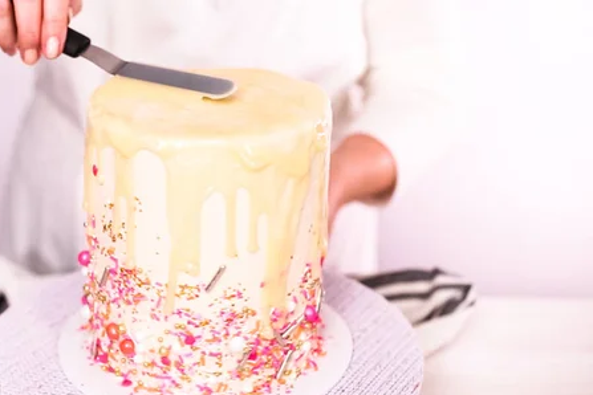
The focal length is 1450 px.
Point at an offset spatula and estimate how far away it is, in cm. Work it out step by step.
Pixel: (145, 70)
Opposite edges: (64, 45), (231, 93)
Size in pixels = sqrt((231 - 64)^2 + (93 - 45)^2) = 174 px
Real size: about 11.2 cm
Distance from the camera = focal length * real size / size in pixels = 1450 * 11.2 / 174 = 93.3 cm
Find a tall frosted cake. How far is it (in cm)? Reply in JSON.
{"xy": [204, 236], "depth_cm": 87.4}
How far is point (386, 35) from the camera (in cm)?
120.9
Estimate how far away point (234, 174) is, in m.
0.860
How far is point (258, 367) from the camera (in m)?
0.921
